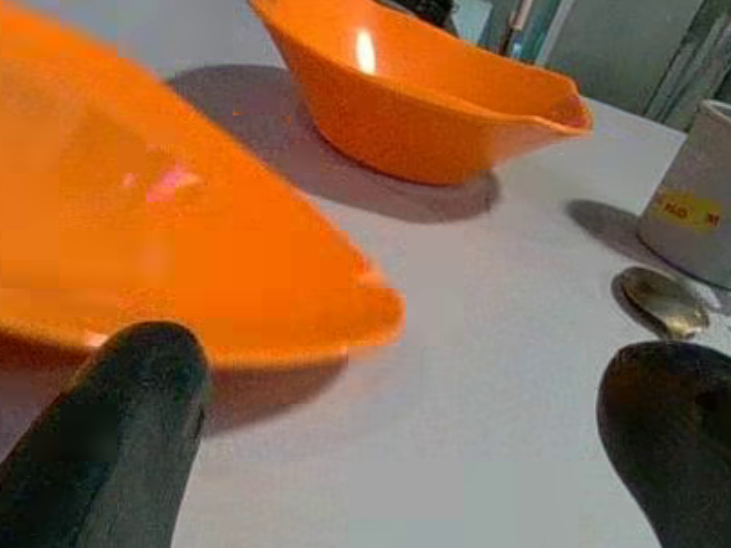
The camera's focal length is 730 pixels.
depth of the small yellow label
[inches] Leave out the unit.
15

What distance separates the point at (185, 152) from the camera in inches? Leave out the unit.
11

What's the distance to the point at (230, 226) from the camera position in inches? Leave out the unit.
10

